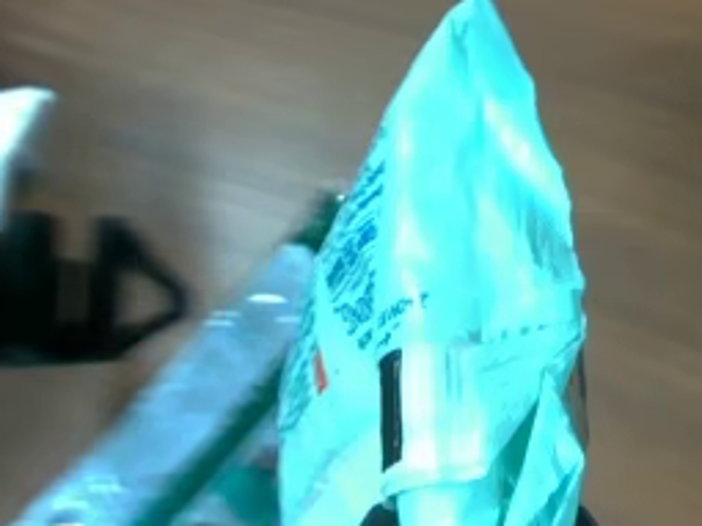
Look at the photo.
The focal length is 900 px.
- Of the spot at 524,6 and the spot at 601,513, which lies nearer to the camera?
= spot at 601,513
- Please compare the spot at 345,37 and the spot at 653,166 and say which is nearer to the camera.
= spot at 653,166
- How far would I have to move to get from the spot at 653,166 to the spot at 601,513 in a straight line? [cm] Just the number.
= 19.9
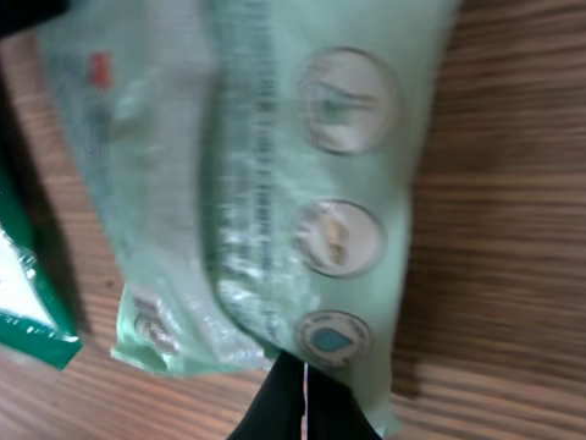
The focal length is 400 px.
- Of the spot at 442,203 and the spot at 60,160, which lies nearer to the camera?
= spot at 442,203
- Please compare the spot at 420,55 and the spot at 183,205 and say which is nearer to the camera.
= spot at 420,55
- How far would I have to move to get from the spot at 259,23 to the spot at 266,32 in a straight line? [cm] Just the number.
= 0.2
